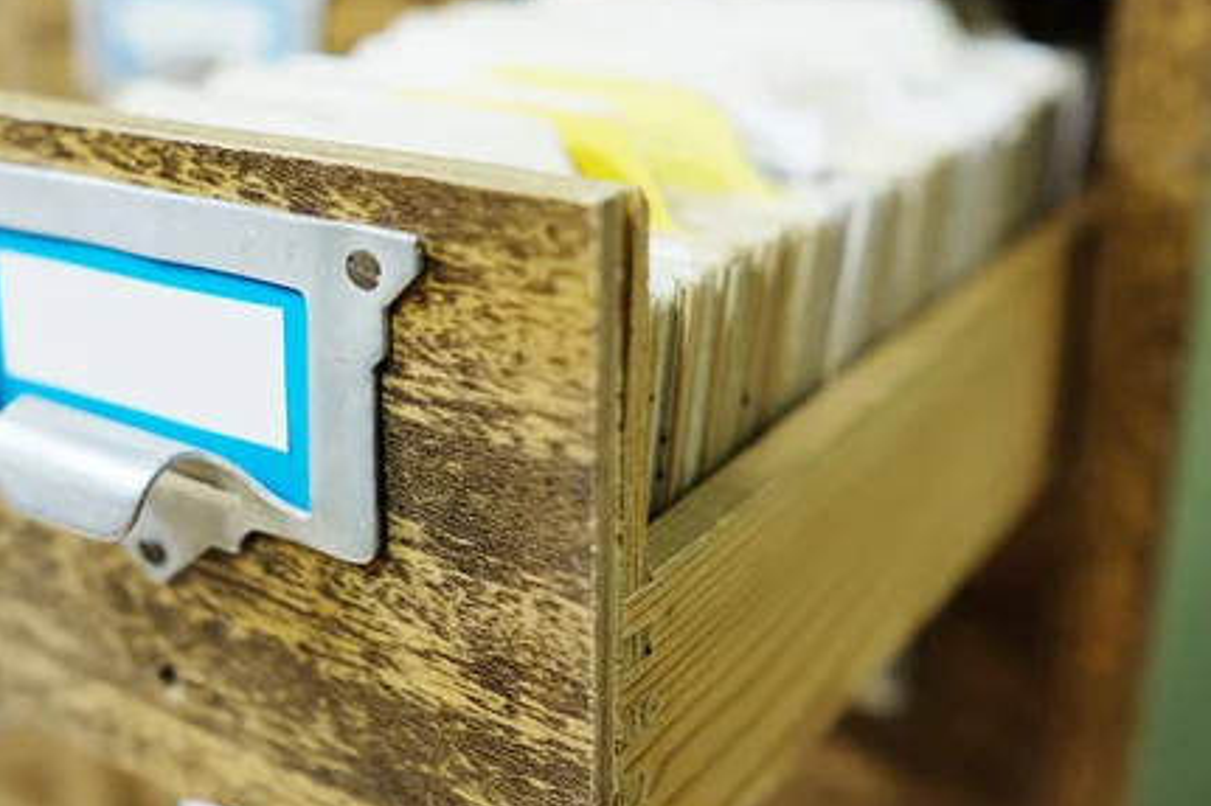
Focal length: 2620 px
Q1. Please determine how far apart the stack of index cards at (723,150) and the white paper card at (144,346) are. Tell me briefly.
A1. approx 11.5 centimetres

